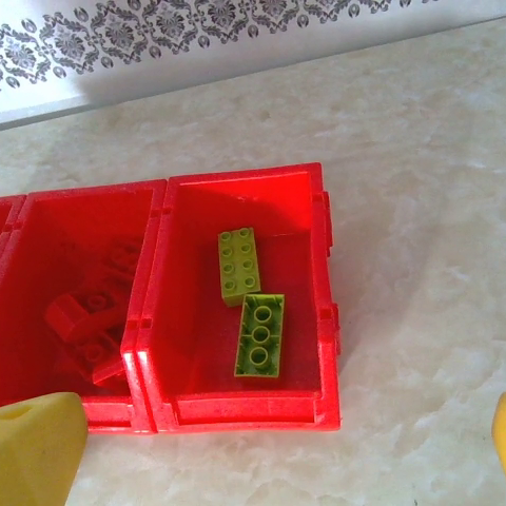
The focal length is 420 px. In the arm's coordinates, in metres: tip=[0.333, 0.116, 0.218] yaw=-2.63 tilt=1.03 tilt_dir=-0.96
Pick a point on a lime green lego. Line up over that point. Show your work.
Lime green lego: at (258, 353)
Where the gripper would land: (342, 485)
Gap right in the picture ≈ -0.053 m
Gap up in the picture ≈ 0.084 m
Picture right, in the arm's axes = (cos(yaw), sin(yaw)) = (cos(-2.63), sin(-2.63)) = (-0.872, -0.490)
Picture up, in the arm's axes = (-sin(yaw), cos(yaw)) = (0.490, -0.872)
Move = gap right × picture right + gap up × picture up = -0.053 × (-0.872, -0.490) + 0.084 × (0.490, -0.872) = (0.087, -0.047) m
Target = tip + move = (0.333, 0.116) + (0.087, -0.047) = (0.420, 0.069) m
Distance to move = √(0.087² + (-0.047)²) = 0.099 m
Lined up before the move (within 0.02 m)? 0.099 ≥ 0.02, so no
